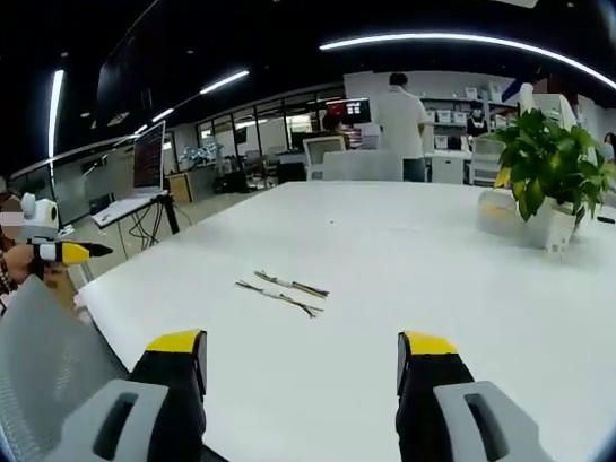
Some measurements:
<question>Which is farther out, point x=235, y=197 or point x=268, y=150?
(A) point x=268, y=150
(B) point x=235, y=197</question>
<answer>A</answer>
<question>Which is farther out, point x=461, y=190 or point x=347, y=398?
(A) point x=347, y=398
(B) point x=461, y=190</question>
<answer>B</answer>
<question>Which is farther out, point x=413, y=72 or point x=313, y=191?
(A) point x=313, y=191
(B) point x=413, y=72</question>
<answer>B</answer>
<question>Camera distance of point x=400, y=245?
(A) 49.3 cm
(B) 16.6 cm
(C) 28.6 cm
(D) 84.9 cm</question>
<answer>A</answer>
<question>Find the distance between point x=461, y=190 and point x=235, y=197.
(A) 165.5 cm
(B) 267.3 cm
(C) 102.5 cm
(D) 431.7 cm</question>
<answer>D</answer>
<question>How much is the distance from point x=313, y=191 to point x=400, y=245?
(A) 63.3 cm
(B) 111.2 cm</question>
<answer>A</answer>
